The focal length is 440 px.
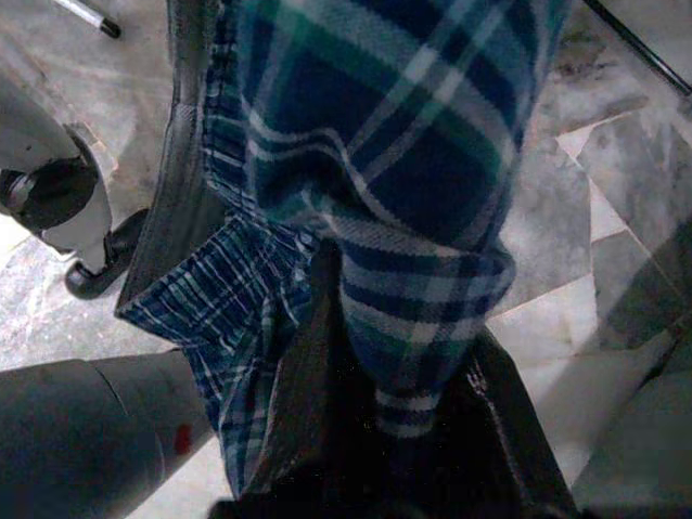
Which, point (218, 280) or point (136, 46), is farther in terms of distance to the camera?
point (136, 46)

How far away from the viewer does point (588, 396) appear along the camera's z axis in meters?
0.832

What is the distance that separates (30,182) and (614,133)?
106.5 cm

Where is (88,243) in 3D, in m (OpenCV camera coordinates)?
(-0.293, -0.018, 0.499)

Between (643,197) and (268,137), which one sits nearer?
(268,137)

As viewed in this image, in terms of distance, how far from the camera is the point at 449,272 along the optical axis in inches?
2.20

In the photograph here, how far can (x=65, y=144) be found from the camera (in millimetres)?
379

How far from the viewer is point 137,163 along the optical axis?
2.435 feet

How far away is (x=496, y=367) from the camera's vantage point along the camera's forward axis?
0.213 feet

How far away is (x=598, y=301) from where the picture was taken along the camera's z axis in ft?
2.855

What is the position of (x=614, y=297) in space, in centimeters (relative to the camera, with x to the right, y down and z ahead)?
(53.8, 7.6, 87.9)

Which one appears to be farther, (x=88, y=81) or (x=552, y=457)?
(x=88, y=81)

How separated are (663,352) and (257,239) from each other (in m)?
1.018

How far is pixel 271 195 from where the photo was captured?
6.9cm

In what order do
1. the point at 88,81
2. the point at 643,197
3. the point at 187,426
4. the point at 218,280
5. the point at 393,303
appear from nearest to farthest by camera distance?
1. the point at 393,303
2. the point at 218,280
3. the point at 187,426
4. the point at 88,81
5. the point at 643,197

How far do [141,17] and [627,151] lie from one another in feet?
3.378

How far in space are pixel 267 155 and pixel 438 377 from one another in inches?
1.59

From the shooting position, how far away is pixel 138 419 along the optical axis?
0.233 metres

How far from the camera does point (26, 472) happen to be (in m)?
0.171

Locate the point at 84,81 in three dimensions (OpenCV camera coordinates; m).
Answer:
(-0.454, -0.308, 0.757)

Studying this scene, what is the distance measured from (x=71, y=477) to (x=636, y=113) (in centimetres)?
119.0

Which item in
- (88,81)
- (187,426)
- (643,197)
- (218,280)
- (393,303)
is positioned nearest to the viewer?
(393,303)

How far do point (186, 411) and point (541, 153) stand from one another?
2.884 feet
